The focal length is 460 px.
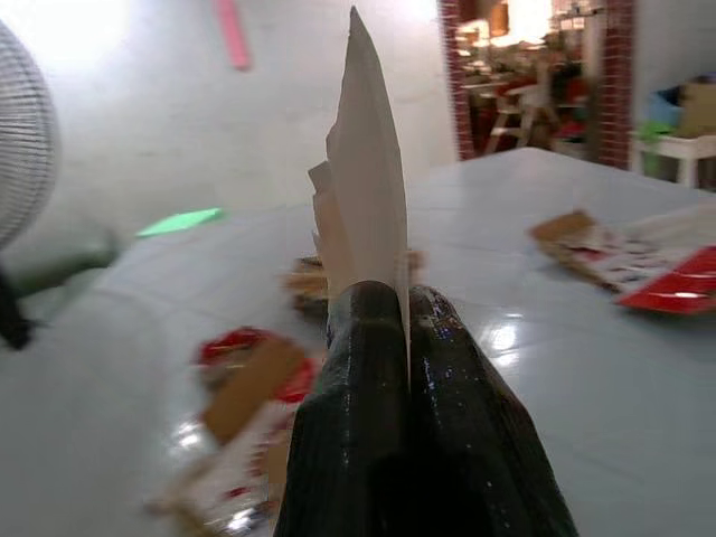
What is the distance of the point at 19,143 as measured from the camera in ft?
2.114

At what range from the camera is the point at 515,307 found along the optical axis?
35.5 centimetres

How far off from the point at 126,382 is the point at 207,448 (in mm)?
137

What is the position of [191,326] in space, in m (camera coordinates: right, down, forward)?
(-0.166, 0.057, 0.444)

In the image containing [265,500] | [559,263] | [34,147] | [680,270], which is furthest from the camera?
[34,147]

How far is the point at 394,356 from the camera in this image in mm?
69

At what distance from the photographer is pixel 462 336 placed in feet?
0.239

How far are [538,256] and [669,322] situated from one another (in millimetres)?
144

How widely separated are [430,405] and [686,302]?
0.299 meters

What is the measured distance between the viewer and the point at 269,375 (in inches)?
11.36

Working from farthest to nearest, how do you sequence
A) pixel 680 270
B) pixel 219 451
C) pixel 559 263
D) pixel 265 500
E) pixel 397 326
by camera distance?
pixel 559 263 → pixel 680 270 → pixel 219 451 → pixel 265 500 → pixel 397 326

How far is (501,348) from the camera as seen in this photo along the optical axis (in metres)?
0.308

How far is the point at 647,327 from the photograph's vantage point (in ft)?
0.977

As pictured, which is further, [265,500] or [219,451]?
[219,451]

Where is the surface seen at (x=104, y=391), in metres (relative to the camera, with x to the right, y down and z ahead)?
(-0.206, 0.099, 0.363)

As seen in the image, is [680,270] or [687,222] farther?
[687,222]

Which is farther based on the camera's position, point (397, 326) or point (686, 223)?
point (686, 223)

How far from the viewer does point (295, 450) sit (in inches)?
2.44

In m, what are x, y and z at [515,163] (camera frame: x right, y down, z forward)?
(0.267, -0.180, 0.787)

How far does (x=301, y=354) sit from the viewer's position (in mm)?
298

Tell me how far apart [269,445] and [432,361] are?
20.8cm

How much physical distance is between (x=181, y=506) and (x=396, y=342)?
221 millimetres
